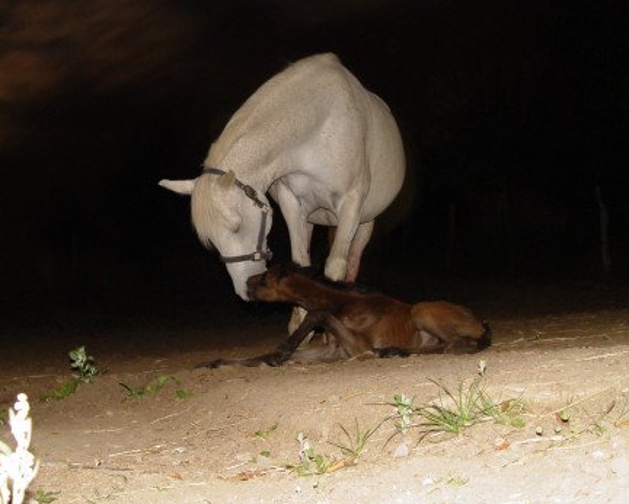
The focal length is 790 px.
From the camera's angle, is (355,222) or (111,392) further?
(355,222)

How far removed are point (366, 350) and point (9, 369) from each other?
146 inches

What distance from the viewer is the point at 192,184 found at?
6194 millimetres

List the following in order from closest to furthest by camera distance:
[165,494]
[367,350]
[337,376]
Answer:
[165,494] → [337,376] → [367,350]

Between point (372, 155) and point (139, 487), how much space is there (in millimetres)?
4967

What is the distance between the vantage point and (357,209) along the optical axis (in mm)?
6677

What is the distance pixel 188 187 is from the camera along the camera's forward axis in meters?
6.24

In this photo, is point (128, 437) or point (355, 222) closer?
point (128, 437)

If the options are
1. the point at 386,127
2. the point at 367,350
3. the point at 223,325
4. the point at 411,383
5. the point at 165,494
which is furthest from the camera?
the point at 223,325

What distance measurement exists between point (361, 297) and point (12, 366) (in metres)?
3.86

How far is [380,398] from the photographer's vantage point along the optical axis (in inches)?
149

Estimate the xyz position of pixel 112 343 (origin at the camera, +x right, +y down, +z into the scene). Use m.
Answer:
(-2.55, 1.15, 9.91)

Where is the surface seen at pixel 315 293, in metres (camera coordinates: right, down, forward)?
(0.00, 0.33, 6.35)

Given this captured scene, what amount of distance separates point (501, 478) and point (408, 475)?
0.33 meters

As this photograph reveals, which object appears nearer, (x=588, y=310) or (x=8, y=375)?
(x=8, y=375)

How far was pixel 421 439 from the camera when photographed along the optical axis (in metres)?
3.23

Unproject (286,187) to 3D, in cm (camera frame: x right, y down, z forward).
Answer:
(-24, -56, 679)

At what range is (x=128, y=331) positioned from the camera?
1147 centimetres

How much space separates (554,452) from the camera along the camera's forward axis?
2663mm

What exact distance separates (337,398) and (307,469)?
91cm

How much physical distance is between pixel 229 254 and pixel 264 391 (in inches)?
68.0

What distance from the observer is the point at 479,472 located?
8.54 feet

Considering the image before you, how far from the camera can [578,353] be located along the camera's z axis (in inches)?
169
